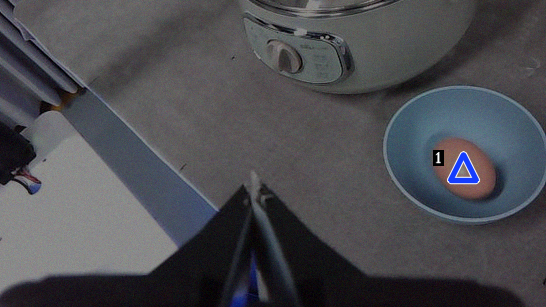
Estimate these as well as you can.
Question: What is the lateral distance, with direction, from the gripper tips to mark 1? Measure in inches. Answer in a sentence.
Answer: Centering the tool tip on mark 1 calls for a sideways translation of 6.9 in to the right.

